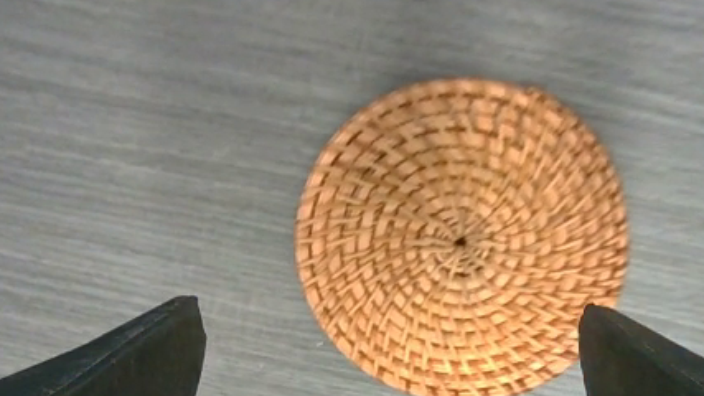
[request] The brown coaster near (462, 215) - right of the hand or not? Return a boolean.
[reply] True
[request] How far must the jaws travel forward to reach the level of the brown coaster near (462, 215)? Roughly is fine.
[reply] 0.05 meters.
